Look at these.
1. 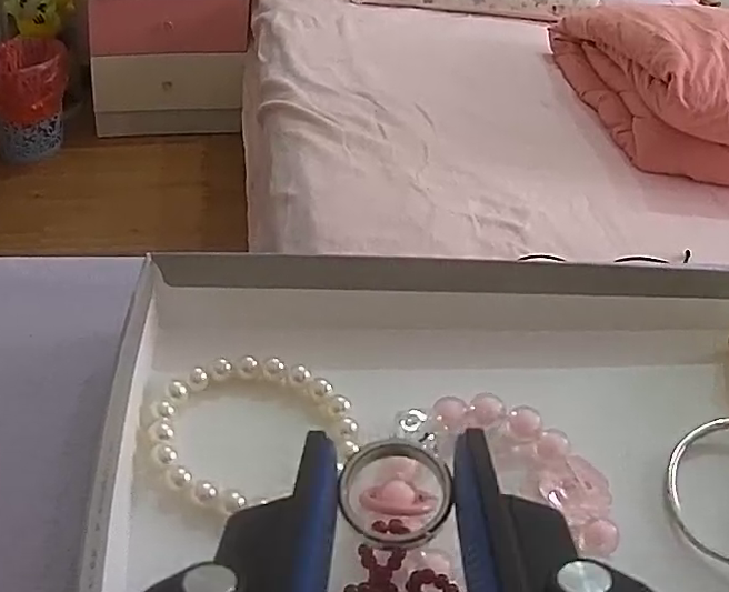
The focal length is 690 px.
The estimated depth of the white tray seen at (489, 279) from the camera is 264 millimetres.
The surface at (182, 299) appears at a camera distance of 246 millimetres.
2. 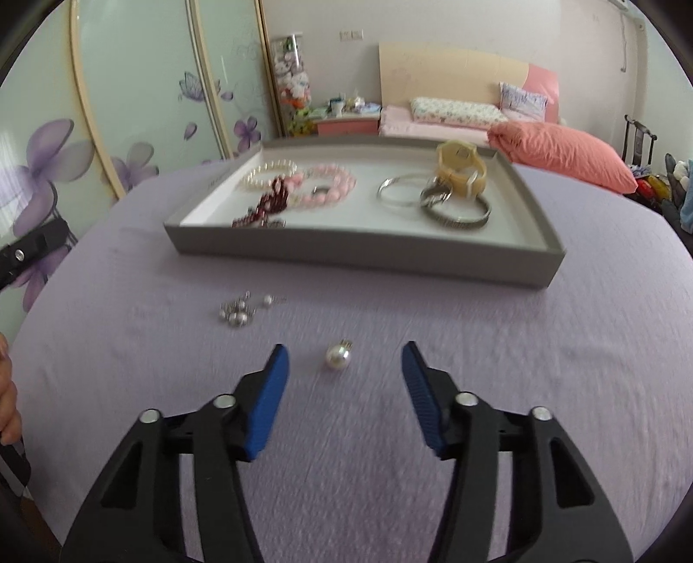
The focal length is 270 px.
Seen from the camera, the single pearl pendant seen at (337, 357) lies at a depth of 134 millimetres.
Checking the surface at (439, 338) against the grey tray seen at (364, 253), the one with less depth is the surface at (439, 338).
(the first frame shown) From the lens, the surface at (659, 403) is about 252 millimetres away.
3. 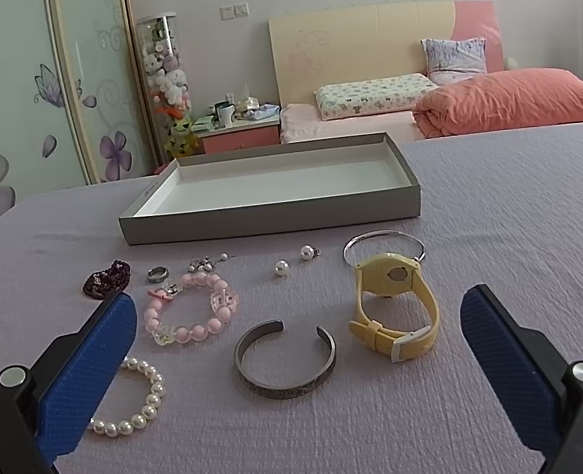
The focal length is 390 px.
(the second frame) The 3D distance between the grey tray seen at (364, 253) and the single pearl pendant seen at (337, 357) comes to 71 millimetres.
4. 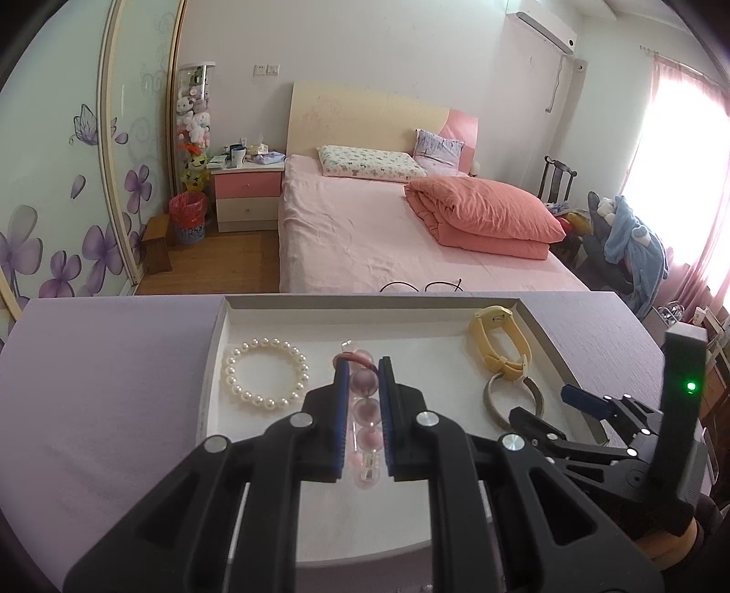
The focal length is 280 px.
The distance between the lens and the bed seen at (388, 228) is 1133 millimetres.
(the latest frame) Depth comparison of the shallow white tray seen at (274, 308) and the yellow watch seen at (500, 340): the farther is the yellow watch.
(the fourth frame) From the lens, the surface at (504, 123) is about 1938 millimetres away.
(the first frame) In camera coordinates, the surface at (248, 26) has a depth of 1663 millimetres.
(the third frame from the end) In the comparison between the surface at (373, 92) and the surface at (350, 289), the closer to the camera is the surface at (350, 289).
